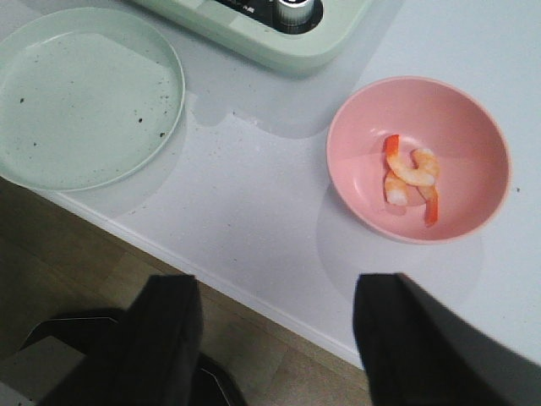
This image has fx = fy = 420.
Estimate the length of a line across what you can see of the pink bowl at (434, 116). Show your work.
Real size ≈ 13.3 cm
Opposite edges: (328, 160), (510, 160)
Size in pixels = 510 - 328 = 182 px
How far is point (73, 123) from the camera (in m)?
0.372
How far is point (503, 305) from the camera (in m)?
0.330
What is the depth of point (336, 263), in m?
0.340
